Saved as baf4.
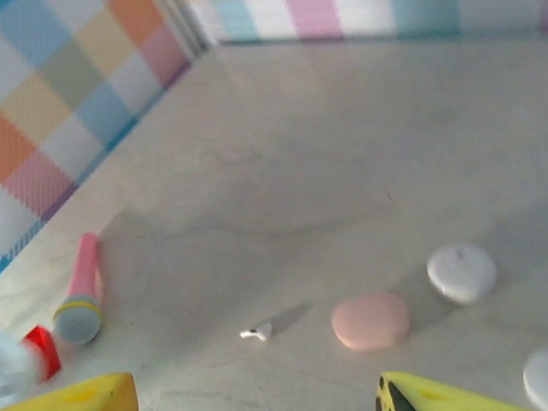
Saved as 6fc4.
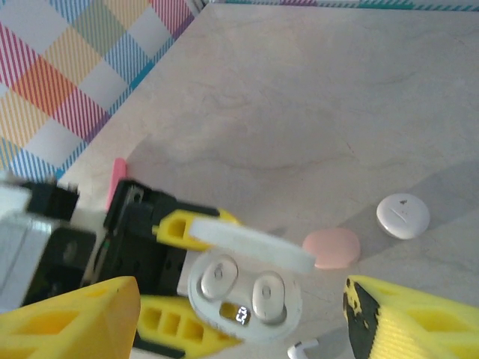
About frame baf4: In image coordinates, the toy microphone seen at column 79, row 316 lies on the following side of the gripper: left.
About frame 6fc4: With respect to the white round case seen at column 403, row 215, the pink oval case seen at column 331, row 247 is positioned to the left in the frame.
